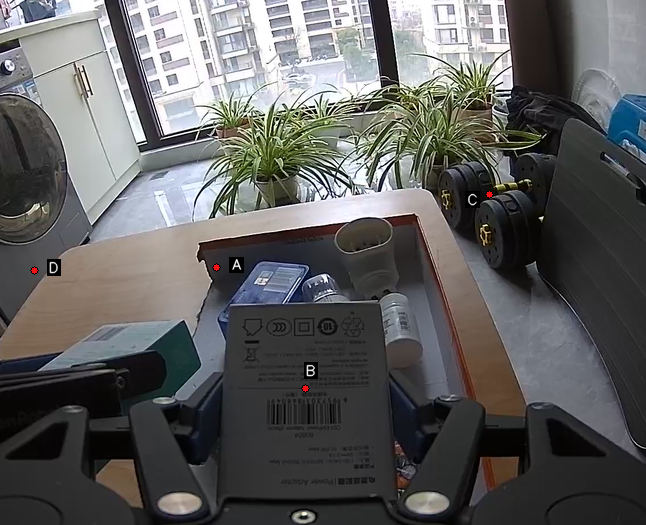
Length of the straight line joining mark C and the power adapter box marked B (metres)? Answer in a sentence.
The distance of mark C from the power adapter box marked B is about 1.030 m.
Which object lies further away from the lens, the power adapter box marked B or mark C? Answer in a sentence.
Of the power adapter box marked B and mark C, the camera is farther from mark C.
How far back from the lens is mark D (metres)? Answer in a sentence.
The range from the camera to mark D is 1.141 m.
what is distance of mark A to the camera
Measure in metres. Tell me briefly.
From the lens, mark A is about 0.440 m away.
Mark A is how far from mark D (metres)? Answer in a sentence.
A straight line from mark D to mark A would be 1.075 m long.
